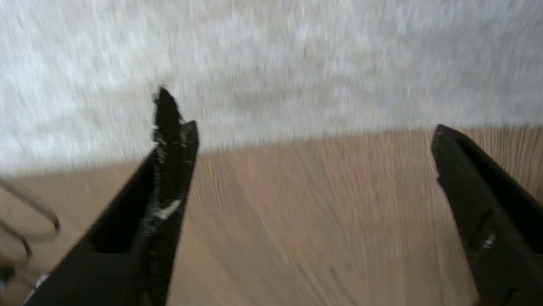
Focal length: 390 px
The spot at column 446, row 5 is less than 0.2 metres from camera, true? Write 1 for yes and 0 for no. 0
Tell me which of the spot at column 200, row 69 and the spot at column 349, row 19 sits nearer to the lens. The spot at column 349, row 19.
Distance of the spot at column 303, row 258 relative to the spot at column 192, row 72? 0.391 metres.
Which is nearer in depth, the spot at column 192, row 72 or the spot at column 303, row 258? The spot at column 192, row 72.
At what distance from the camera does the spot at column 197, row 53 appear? 0.432 metres.
